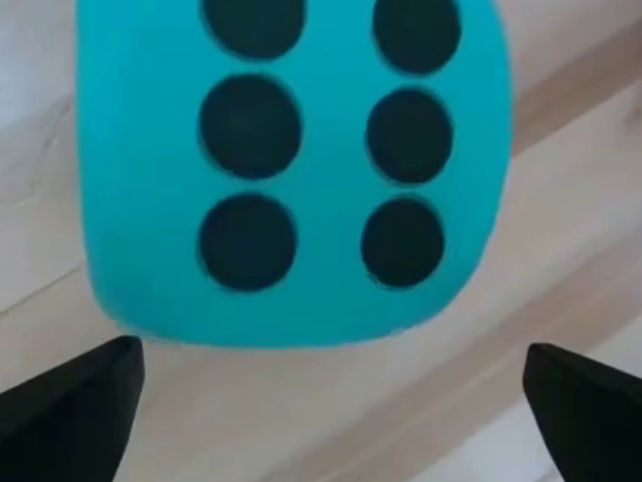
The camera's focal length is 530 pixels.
### In which direction and by how much should the end effector translate sideways to align with the teal dice cube at <289, 154>? I need it in m.
Left 0.010 meters

### Please tell me how far I should go up or down in the tool frame to center on the teal dice cube at <289, 154>.
[1] up 0.043 meters
[2] down 0.043 meters
[1] up 0.043 meters

### Find the distance between the teal dice cube at <289, 154> and the camera.
[1] 0.088 meters
[2] 0.037 meters
[3] 0.024 meters
[4] 0.057 meters
[1] 0.088 meters

